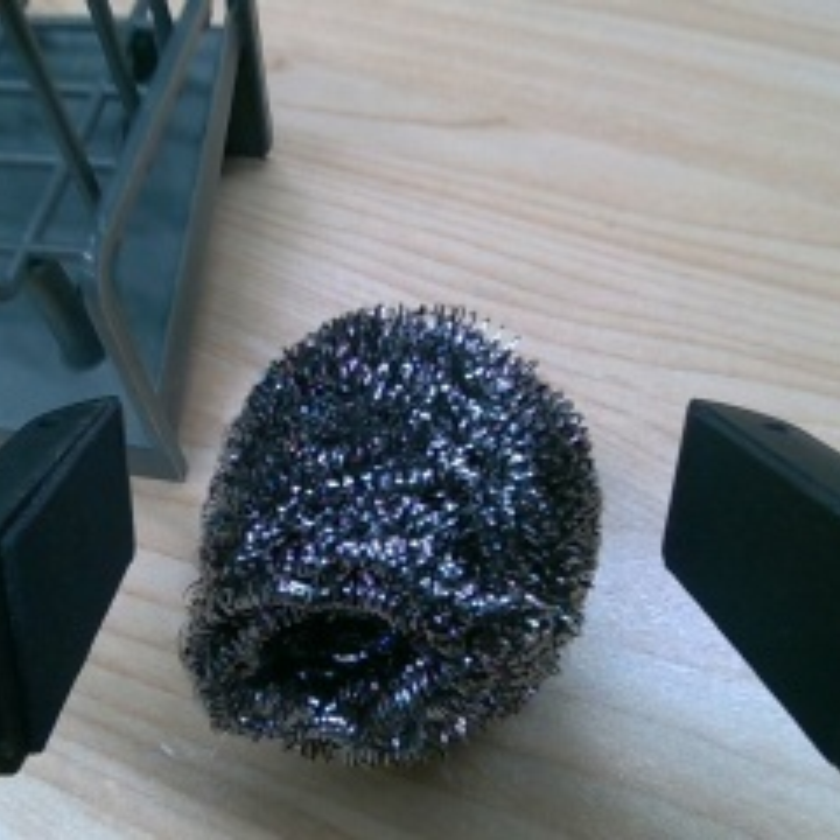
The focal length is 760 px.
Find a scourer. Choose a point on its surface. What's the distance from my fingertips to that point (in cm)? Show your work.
Where the fingertips would meet: pixel (398, 464), depth ≈ 11.2 cm
Scourer: pixel (404, 533), depth ≈ 8.8 cm
Ahead = object depth − fingertip depth = 8.8 − 11.2 = -2.4 cm
Right of the fingertips ≈ -0.1 cm
Down from the fingertips ≈ 0.7 cm
Total distance = √(ahead² + right² + down²) = √((-2.4)² + (-0.1)² + 0.7²) = 2.5 cm
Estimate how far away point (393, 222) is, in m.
0.182
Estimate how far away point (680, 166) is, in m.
0.185
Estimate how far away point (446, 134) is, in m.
0.195
